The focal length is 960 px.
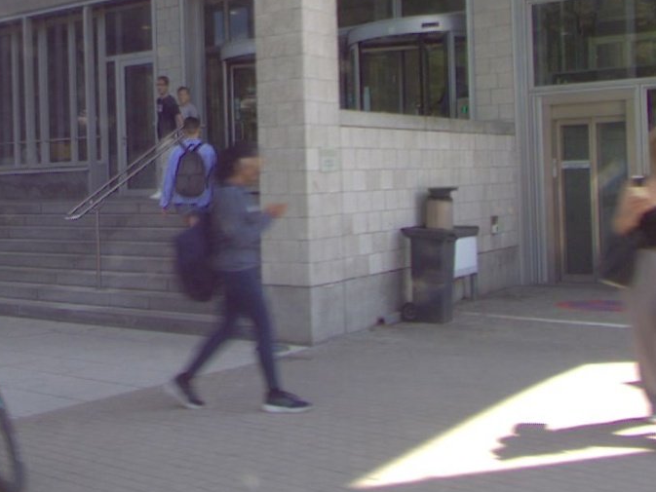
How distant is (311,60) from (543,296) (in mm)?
5004

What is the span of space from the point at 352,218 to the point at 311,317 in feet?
3.70

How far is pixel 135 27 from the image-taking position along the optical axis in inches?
853

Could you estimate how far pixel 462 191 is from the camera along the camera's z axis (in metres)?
11.4

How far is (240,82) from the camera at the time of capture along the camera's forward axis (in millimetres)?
16912

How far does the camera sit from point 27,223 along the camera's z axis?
512 inches

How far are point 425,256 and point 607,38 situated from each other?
677 cm

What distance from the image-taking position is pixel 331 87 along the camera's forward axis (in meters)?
9.09

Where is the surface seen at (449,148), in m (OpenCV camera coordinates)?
(1.31, -1.07, 11.47)

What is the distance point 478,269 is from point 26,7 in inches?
408

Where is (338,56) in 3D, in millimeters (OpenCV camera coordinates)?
(87, -1711, 9155)

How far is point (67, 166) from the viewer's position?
676 inches

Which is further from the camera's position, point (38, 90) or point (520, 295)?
point (38, 90)

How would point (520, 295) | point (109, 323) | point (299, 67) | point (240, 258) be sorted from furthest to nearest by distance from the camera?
1. point (520, 295)
2. point (109, 323)
3. point (299, 67)
4. point (240, 258)

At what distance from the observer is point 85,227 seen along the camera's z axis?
12.2 metres

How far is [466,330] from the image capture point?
977 cm

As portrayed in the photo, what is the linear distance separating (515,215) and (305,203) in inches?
208

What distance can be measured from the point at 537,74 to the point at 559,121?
0.67 m

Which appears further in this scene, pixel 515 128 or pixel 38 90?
pixel 38 90

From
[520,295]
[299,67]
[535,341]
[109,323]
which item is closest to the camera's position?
[299,67]

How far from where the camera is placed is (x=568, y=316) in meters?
10.9

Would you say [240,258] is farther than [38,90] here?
No

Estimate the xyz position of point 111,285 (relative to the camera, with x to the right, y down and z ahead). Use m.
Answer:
(-2.43, 0.46, 10.71)
